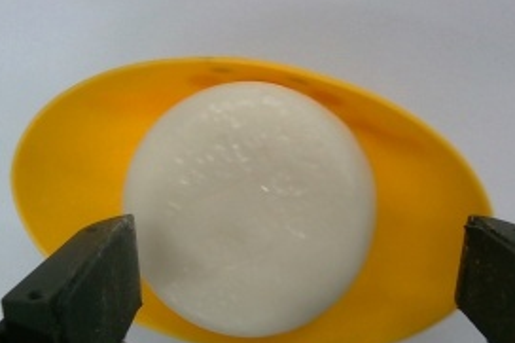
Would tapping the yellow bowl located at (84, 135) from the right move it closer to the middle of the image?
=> no
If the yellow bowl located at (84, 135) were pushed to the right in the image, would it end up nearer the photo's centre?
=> yes
